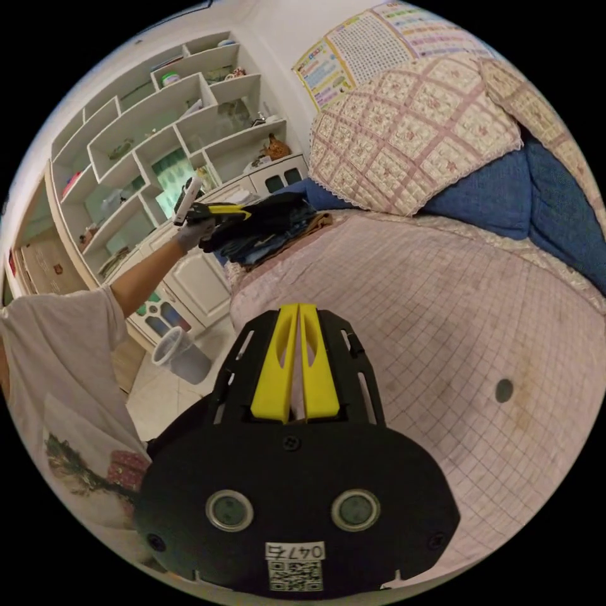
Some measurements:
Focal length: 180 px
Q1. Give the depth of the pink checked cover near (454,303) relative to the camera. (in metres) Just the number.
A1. 0.237

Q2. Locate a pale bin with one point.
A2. (179,356)

